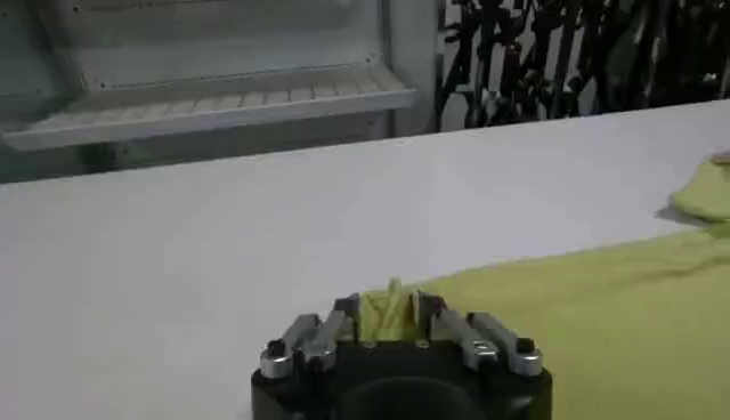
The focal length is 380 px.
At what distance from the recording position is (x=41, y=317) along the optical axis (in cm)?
24.9

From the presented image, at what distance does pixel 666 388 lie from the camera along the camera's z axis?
0.193 meters

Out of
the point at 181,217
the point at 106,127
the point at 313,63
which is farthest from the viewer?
the point at 313,63

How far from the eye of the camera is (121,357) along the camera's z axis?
0.720ft

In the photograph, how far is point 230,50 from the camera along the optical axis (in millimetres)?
1107

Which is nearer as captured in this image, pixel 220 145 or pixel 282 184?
pixel 282 184

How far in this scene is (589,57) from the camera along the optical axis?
1216mm

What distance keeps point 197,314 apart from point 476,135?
381 mm

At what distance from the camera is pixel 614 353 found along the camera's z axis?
0.211 m

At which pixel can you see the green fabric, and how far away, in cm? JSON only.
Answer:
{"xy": [616, 320], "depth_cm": 22.9}

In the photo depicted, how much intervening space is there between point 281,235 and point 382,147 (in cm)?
19.7

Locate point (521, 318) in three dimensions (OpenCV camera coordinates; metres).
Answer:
(0.100, 0.068, 0.235)

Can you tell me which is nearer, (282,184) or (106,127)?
(282,184)

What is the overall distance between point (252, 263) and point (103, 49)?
1.116 metres

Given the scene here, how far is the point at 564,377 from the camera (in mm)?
202

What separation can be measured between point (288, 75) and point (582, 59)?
0.956m

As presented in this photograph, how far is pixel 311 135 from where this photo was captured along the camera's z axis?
3.916 feet

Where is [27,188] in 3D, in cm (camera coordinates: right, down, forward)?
(-36.8, -2.4, 41.1)
